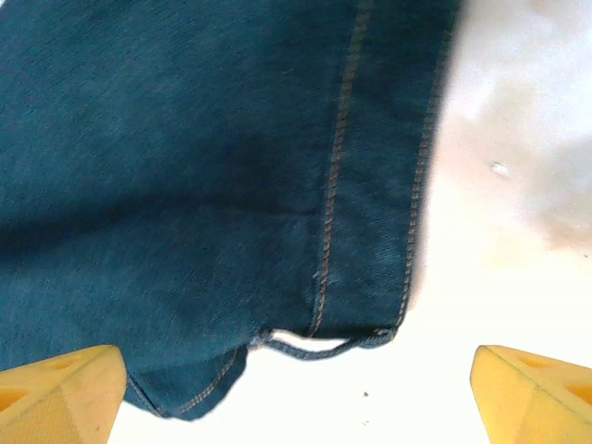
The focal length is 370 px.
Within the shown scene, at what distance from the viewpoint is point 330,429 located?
20.0cm

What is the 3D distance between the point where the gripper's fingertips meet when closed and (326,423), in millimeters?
131

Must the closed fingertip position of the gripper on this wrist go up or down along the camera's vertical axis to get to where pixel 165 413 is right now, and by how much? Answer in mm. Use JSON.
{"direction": "down", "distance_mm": 82}

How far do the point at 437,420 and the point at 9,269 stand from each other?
0.630 feet

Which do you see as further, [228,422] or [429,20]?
[228,422]

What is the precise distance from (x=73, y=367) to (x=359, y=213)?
0.108 metres

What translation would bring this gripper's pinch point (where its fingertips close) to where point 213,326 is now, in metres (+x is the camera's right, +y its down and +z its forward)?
(-0.032, 0.002, 0.043)

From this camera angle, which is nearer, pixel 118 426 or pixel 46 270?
pixel 46 270

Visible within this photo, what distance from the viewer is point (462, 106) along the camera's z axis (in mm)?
140

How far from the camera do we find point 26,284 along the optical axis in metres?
0.142

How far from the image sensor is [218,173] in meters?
0.147

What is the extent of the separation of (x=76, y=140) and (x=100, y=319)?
2.87 inches

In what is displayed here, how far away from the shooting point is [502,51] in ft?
0.427

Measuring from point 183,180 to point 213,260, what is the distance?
3.5 centimetres

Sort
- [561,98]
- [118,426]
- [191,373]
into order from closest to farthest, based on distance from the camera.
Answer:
[561,98] → [191,373] → [118,426]

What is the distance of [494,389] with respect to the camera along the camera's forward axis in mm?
85

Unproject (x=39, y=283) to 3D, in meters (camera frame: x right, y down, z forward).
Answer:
(-0.101, 0.023, 0.141)

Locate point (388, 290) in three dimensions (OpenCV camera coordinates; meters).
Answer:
(0.038, 0.027, 0.150)

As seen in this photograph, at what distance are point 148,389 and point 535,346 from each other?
0.696 ft

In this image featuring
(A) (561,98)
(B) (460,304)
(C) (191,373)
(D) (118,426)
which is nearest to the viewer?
(A) (561,98)

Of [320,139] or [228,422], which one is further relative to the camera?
[228,422]

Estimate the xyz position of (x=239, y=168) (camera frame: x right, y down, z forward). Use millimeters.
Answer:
(-23, -23, 147)

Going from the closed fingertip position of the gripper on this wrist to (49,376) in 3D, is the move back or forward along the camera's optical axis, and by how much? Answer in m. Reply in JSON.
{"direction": "back", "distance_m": 0.021}

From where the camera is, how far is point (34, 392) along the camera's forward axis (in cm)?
6.7

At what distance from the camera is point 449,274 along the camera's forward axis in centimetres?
15.1

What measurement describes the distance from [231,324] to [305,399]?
10.0cm

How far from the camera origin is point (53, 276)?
14.1cm
